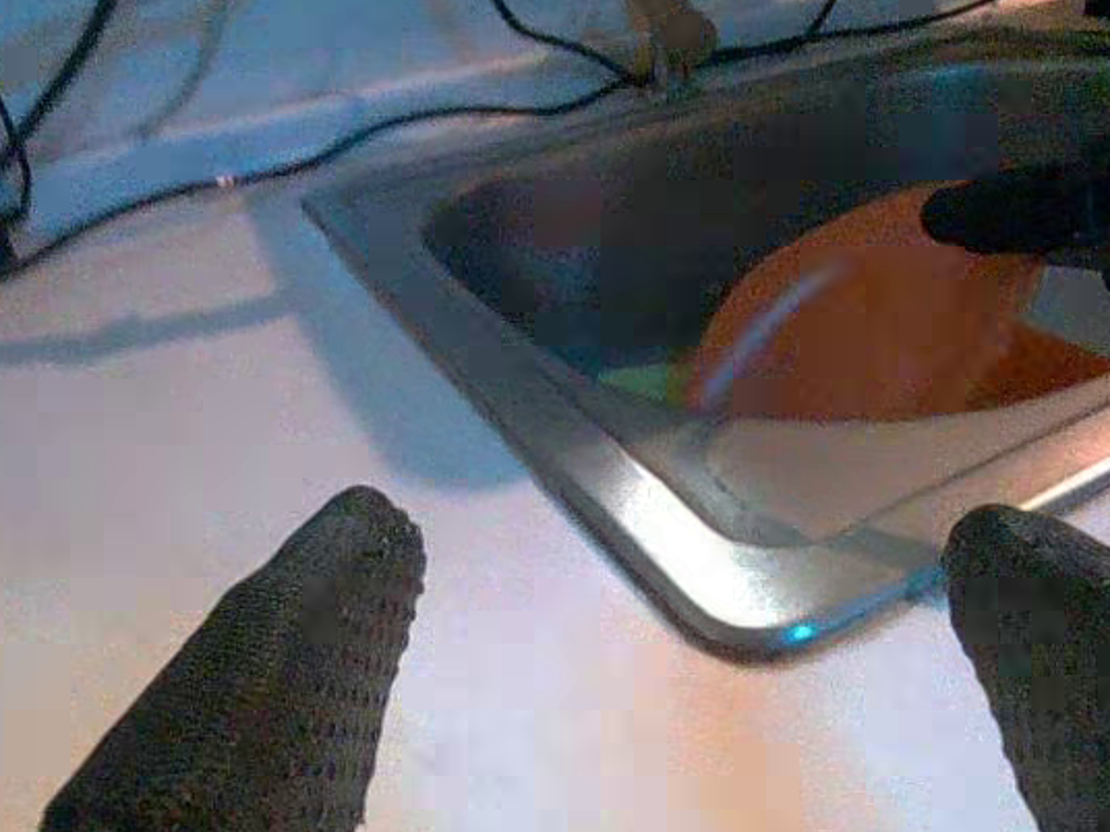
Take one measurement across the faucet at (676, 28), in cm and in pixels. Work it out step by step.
True span: about 3.6 cm
Edge pixels: (650, 38), (706, 18)
Span in pixels = sqrt((706 - 650)^2 + (38 - 18)^2) = 59 px
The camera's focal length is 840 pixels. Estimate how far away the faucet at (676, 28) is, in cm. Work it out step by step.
Distance = focal length * true span / span in pixels = 840 * 3.6 / 59 = 51.3 cm
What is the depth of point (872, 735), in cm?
15.1
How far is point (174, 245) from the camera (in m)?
0.402
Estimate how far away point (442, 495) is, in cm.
22.3
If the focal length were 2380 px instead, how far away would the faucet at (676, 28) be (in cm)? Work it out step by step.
Distance = focal length * true span / span in pixels = 2380 * 3.6 / 59 = 145.2 cm
